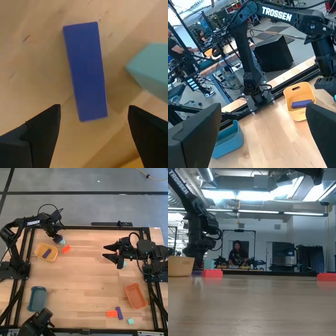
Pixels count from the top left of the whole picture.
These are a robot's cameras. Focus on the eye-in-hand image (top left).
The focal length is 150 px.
How far does the TCP still need to travel forward to reach the level of the purple block at (85, 70)?
2.1 centimetres.
how much do we translate the arm in the plane normal to the approach direction to target the purple block at (85, 70)
1: left by 0.7 centimetres; up by 2.5 centimetres 2: left by 0.7 centimetres; down by 2.5 centimetres
1
